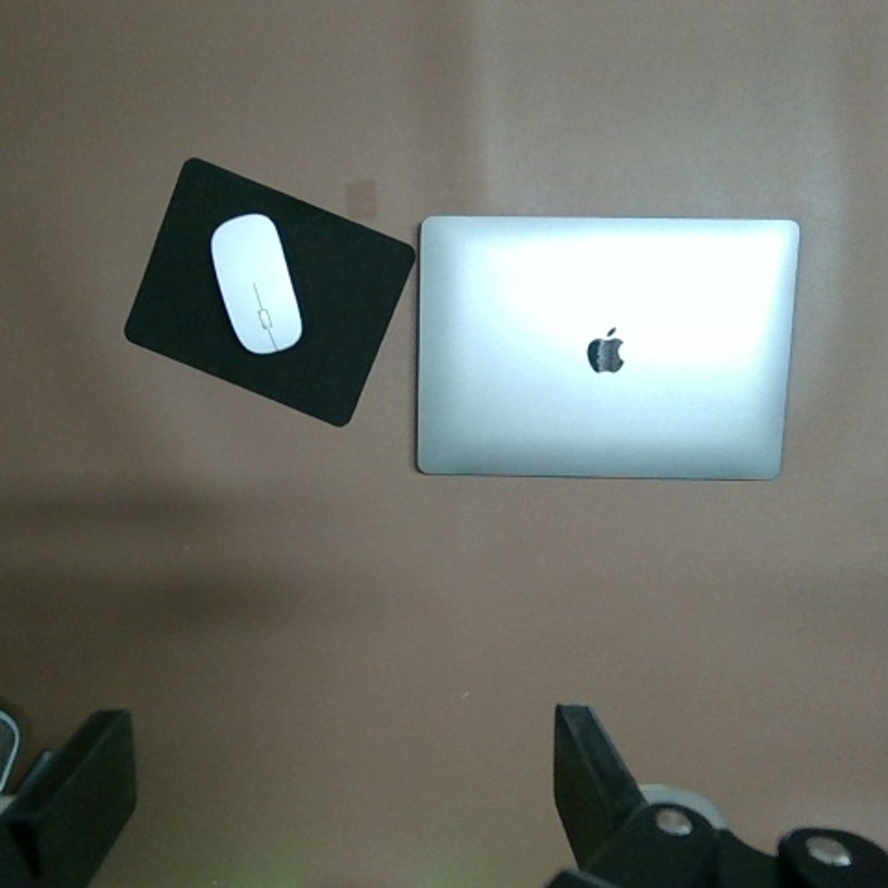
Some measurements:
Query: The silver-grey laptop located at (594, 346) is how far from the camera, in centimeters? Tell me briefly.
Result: Somewhere near 58.7 centimeters.
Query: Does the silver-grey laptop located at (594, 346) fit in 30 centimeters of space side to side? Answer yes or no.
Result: Yes
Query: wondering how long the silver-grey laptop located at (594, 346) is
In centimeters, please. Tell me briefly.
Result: It's about 30.0 centimeters long.
